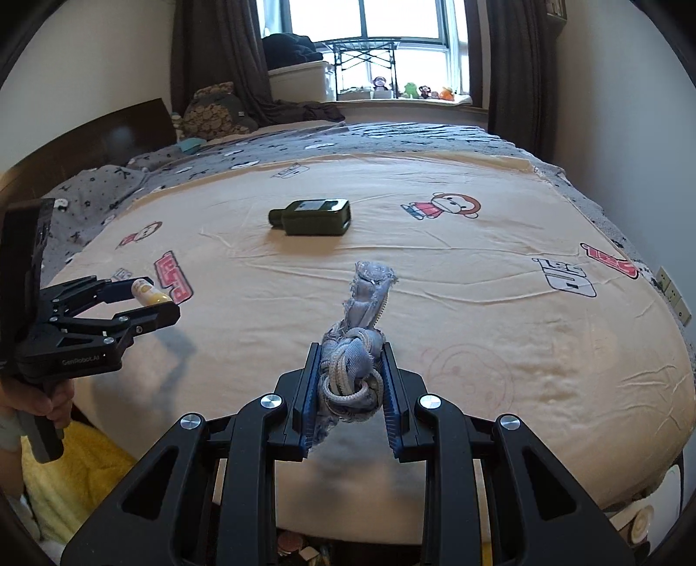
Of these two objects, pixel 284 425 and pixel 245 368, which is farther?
pixel 245 368

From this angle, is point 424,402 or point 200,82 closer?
point 424,402

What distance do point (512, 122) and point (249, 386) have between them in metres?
1.734

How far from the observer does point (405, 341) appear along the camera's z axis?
0.185 metres

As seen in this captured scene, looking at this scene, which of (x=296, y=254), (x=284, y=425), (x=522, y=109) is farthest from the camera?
(x=522, y=109)

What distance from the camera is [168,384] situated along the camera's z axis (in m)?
0.170

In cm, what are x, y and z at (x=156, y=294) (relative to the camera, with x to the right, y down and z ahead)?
(-14.6, 0.6, 16.8)

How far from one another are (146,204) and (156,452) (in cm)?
82.6

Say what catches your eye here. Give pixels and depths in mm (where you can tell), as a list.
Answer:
- dark green flat bottle (312, 216): 303 mm
- yellow cloth (78, 470)
- tube (150, 292): 169 mm

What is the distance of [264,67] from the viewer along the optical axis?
4.025 ft

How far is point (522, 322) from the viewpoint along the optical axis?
0.593ft

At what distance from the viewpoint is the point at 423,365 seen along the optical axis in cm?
16.8

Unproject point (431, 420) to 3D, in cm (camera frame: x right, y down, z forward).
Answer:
(2.4, 3.9, 6.8)

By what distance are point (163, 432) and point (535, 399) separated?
0.262 m

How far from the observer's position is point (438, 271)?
241 millimetres

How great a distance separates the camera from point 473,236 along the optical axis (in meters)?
0.286

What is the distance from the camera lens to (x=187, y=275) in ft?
0.925

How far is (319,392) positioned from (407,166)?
51.5 cm
